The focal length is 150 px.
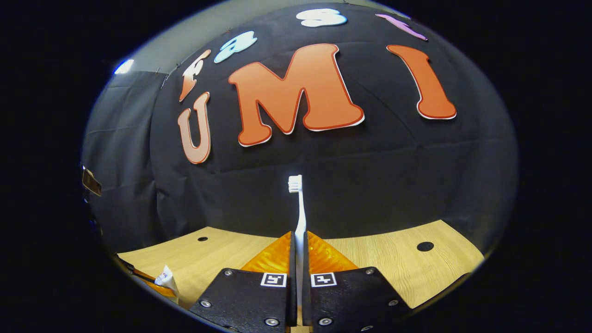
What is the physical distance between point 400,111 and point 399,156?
134 millimetres

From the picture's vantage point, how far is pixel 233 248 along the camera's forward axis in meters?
0.45

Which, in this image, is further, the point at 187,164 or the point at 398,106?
the point at 187,164

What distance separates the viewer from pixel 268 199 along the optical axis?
477mm

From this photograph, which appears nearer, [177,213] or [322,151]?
[322,151]

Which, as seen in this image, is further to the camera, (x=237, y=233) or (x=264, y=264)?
(x=237, y=233)

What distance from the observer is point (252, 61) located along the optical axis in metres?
0.36

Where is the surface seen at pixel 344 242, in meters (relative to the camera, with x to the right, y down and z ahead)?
(0.154, 0.260, 0.406)

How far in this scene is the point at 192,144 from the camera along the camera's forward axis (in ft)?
1.81

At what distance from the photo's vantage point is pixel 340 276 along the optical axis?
6.2 cm

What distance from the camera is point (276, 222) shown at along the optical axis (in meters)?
0.49

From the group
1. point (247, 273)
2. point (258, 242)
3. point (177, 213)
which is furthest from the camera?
point (177, 213)

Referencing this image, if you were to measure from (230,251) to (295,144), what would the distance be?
484 millimetres

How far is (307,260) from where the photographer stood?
0.09 m

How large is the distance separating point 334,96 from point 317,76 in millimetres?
82

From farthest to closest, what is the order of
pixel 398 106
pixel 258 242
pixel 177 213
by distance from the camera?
pixel 177 213 → pixel 258 242 → pixel 398 106

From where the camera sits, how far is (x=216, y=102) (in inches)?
17.25

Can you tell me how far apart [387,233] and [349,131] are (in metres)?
0.38

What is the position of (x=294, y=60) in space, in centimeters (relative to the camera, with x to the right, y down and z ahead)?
(-0.7, -36.6, 31.7)

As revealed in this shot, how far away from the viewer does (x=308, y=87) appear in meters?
0.33

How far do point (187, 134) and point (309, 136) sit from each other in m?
0.59

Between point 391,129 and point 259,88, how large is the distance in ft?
1.29

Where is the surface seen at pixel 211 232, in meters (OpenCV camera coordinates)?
(-0.440, 0.363, 0.612)
